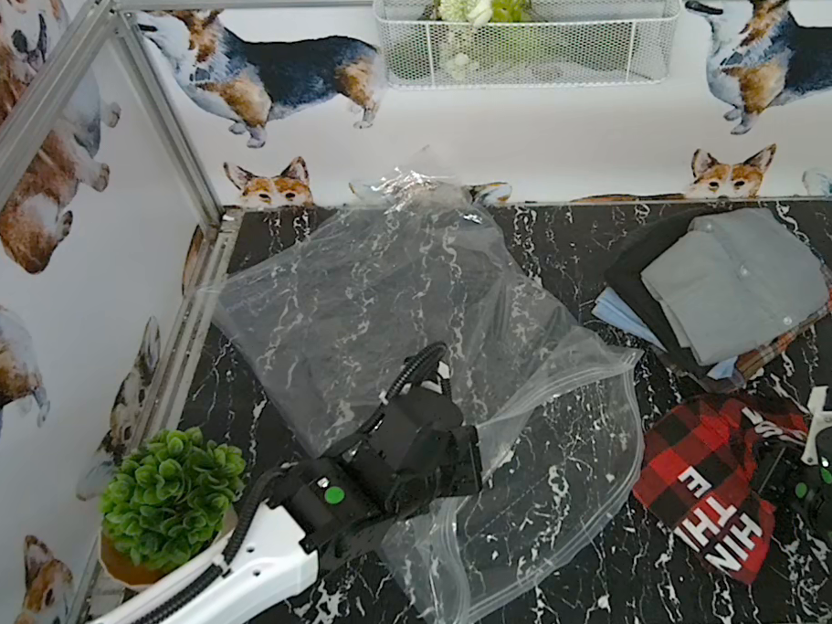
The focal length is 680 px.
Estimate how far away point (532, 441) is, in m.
0.949
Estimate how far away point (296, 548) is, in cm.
51.1
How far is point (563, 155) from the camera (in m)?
1.197
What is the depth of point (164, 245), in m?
1.221
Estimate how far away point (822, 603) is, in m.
0.816
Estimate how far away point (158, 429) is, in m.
0.988
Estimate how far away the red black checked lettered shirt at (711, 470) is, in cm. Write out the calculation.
Actual span ≈ 21.6 cm
Edge pixels: (686, 548), (736, 393)
Apparent span = sqrt((736 - 686)^2 + (548 - 393)^2) = 163 px
Distance from the camera = focal length * actual span / apparent span = 680 * 21.6 / 163 = 90.1 cm
